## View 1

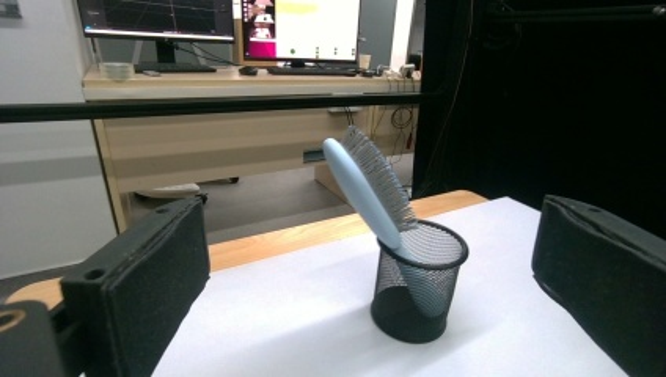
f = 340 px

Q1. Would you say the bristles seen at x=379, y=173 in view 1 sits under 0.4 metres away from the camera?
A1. yes

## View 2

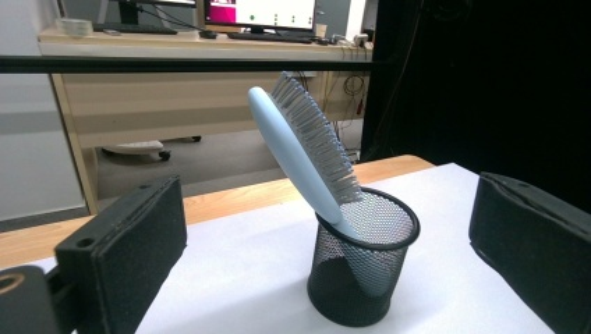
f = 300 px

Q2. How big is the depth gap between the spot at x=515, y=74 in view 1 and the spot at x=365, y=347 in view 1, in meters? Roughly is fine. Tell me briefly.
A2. 1.1 metres farther.

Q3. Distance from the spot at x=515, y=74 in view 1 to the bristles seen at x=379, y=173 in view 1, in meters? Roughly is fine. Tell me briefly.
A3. I get 1.4 metres.

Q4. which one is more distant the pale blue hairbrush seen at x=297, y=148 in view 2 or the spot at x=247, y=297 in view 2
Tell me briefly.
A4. The farther one is the spot at x=247, y=297 in view 2.

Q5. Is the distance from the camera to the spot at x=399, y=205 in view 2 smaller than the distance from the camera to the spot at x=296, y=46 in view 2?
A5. yes

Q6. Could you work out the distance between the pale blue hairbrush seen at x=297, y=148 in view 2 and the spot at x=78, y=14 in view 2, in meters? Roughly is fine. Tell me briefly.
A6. Estimated: 2.1 metres.

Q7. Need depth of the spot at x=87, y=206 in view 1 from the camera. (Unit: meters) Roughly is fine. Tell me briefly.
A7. 1.2 metres from the camera.

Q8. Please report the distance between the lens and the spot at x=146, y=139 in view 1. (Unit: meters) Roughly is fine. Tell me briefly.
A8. Roughly 1.3 metres.

